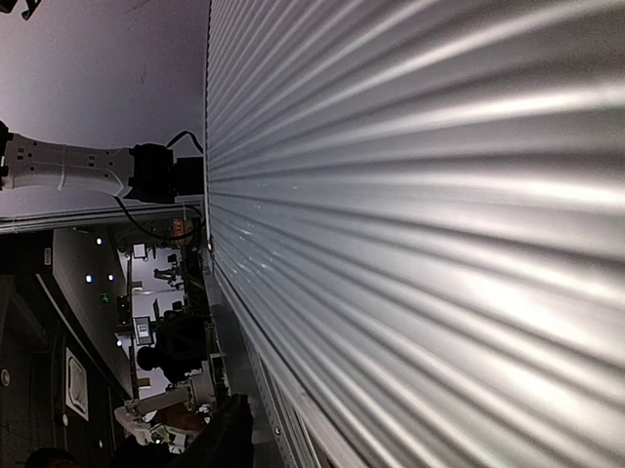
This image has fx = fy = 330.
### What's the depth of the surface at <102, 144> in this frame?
609 mm, roughly.

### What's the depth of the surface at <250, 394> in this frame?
448 mm, roughly.

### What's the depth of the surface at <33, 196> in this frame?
594 mm, roughly.

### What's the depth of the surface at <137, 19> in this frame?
455 mm, roughly.

